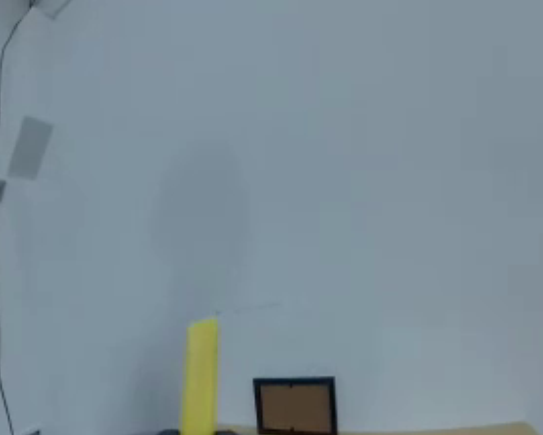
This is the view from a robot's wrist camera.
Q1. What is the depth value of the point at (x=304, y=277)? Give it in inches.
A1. ~19.9 in

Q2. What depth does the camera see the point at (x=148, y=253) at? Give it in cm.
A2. ~61.6 cm

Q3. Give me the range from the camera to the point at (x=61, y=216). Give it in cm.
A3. ~72.7 cm

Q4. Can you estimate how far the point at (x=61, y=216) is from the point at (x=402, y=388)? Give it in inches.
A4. ~36.3 in

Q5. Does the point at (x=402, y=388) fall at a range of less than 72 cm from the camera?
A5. yes

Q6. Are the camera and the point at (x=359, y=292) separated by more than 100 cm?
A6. no

